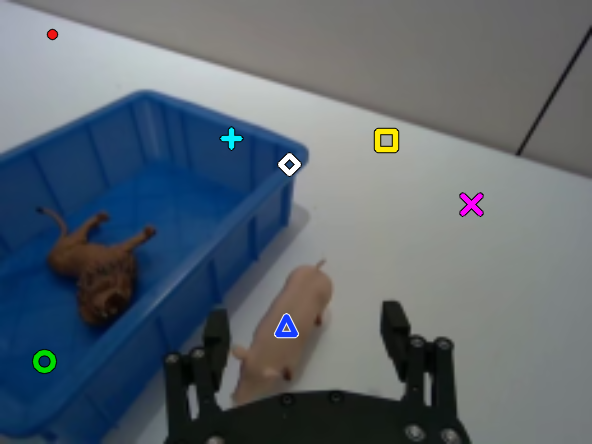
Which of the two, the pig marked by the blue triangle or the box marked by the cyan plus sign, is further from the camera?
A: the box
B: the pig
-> A: the box
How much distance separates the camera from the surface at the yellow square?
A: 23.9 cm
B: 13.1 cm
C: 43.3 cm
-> C: 43.3 cm
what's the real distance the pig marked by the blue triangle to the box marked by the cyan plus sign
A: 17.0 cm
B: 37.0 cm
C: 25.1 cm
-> A: 17.0 cm
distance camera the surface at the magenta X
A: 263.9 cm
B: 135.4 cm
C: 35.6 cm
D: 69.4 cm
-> C: 35.6 cm
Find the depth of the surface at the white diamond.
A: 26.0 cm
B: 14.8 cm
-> A: 26.0 cm
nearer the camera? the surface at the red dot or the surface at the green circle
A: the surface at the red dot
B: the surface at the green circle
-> B: the surface at the green circle
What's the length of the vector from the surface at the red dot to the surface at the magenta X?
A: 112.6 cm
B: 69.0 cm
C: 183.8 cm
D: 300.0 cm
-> B: 69.0 cm
